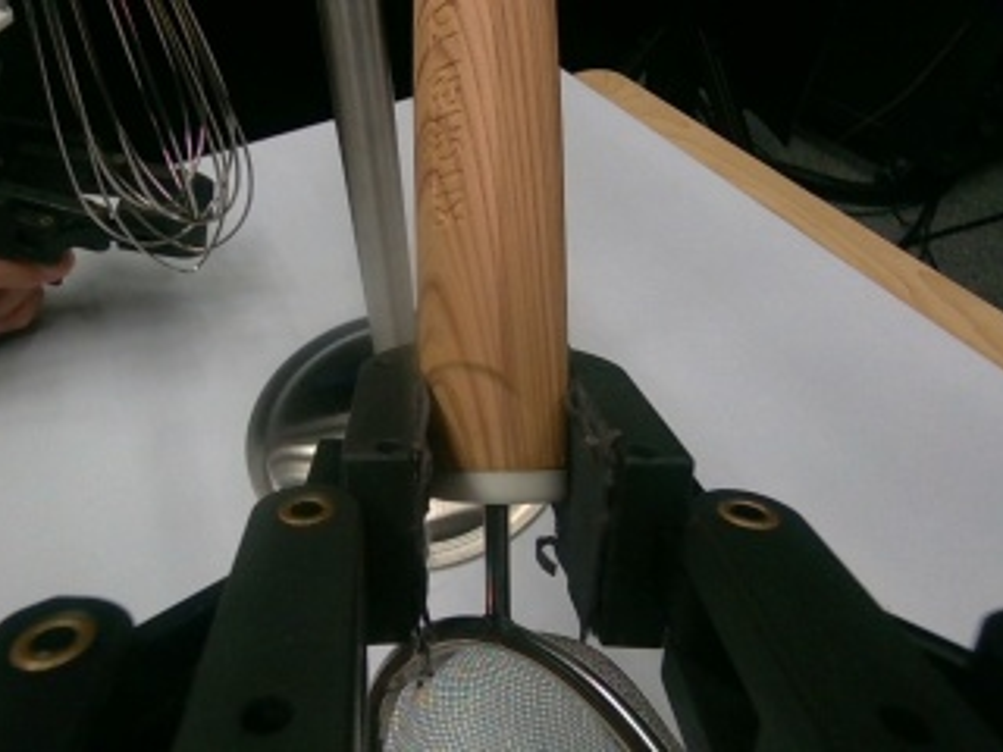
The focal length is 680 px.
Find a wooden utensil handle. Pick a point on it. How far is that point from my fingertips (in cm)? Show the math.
Where the fingertips would meet: at (472, 414), depth ≈ 11.2 cm
Wooden utensil handle: at (490, 305), depth ≈ 9.5 cm
Forward = object depth − fingertip depth = 9.5 − 11.2 = -1.7 cm
Right of the fingertips ≈ 0.1 cm
Down from the fingertips ≈ -1.6 cm
Total distance = √(forward² + right² + down²) = √((-1.7)² + 0.1² + (-1.6)²) = 2.3 cm
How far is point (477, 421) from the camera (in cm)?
9.3
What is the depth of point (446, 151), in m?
0.099
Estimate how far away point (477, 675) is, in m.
0.095
